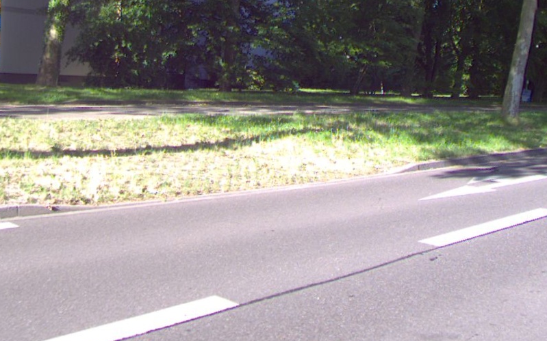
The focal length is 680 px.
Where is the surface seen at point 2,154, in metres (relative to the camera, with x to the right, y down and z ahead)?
(-3.77, -0.18, 9.10)

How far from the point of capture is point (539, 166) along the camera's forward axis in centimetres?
1394

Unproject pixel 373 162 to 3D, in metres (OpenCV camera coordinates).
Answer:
(1.72, -0.17, 12.55)

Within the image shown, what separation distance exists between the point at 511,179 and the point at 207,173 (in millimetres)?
5034

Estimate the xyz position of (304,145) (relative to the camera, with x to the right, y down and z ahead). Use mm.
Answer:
(554, -454, 13070)

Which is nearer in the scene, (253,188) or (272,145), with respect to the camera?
(253,188)

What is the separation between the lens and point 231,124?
14.2 meters

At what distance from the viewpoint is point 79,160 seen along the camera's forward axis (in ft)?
31.9

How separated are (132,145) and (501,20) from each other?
101 feet

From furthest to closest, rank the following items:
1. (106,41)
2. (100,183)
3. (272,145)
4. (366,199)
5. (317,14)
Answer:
(317,14)
(106,41)
(272,145)
(366,199)
(100,183)

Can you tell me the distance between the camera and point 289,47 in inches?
1003

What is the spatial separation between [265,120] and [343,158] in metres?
3.31

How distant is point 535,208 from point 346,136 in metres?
5.55

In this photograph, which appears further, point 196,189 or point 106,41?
point 106,41

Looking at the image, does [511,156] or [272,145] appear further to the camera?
[511,156]

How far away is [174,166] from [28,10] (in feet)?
75.2

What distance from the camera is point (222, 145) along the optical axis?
12329 mm

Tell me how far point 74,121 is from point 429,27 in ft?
92.4

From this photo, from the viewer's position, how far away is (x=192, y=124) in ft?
45.2

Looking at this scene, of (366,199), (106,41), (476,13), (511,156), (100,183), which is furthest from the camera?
(476,13)

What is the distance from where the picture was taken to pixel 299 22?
30.6 meters

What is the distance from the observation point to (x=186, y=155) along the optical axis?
1116cm

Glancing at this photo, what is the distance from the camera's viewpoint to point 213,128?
1369 centimetres
